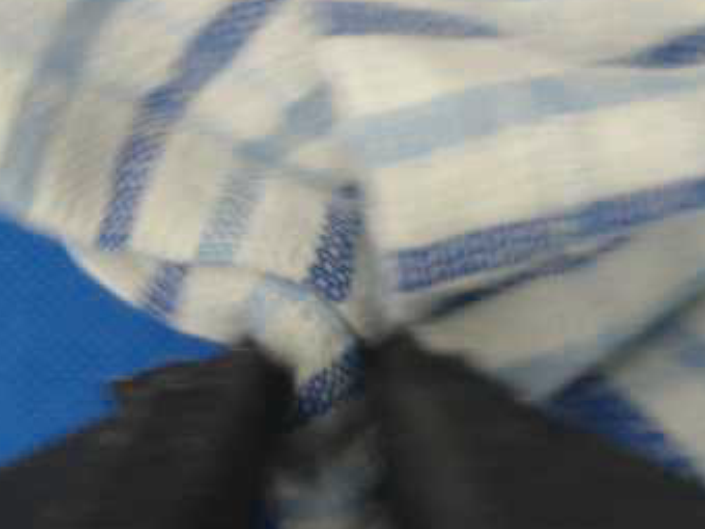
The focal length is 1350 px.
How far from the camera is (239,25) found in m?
0.165

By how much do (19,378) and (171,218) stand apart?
26 mm

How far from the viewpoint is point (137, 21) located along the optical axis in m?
0.166

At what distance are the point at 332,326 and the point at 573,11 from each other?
4.7cm

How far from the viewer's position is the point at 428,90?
0.157 meters

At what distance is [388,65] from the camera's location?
0.159 meters

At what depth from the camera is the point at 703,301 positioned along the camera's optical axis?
6.44 inches

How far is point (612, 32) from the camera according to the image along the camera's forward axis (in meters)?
0.162

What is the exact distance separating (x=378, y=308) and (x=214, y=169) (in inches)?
1.05

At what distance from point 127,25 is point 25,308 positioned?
0.121 feet

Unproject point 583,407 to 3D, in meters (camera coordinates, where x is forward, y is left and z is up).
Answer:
(0.162, -0.028, -0.017)

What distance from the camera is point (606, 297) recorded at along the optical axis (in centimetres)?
15.8

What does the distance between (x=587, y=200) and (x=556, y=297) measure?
0.012 m

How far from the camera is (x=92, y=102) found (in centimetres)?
16.6

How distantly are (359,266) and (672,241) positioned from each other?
3.7cm

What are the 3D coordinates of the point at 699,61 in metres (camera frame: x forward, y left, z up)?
(0.162, -0.041, 0.024)

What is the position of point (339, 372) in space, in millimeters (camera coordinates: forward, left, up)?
(157, 2, -13)

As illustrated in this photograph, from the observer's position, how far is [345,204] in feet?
0.534
